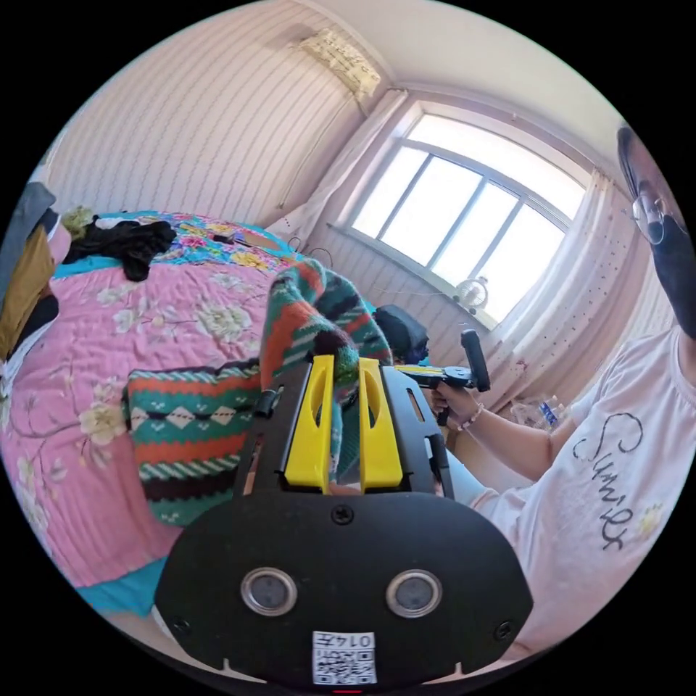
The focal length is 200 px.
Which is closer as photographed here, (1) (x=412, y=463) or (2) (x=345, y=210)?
(1) (x=412, y=463)

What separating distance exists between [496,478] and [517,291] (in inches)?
55.84

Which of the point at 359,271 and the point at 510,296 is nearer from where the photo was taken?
the point at 510,296

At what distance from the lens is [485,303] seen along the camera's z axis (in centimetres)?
137.6

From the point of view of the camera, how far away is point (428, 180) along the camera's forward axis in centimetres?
146.3

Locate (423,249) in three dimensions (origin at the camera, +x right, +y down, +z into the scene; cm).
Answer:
(69.4, -99.4, 169.6)

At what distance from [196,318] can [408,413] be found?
0.600 meters

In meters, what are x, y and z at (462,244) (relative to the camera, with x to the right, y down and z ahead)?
(0.999, -0.974, 1.488)

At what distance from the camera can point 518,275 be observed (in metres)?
1.264

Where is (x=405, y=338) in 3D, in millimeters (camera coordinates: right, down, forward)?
(209, -64, 748)

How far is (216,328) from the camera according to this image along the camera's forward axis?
482 millimetres

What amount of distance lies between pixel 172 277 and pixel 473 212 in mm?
2136

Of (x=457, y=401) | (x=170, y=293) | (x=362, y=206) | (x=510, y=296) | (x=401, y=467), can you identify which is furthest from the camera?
(x=362, y=206)

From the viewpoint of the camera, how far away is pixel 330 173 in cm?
156.9

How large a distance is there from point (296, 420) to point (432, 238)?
2.054m

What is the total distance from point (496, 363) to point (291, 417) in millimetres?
1646

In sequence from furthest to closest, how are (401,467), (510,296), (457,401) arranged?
(510,296) → (457,401) → (401,467)

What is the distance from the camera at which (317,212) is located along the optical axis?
178.8 centimetres

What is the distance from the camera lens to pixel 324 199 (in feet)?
5.520

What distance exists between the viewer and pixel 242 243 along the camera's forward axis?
109.0 cm

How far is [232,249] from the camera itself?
941 mm

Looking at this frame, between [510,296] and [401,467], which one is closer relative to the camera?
[401,467]

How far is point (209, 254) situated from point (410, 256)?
1.676 m
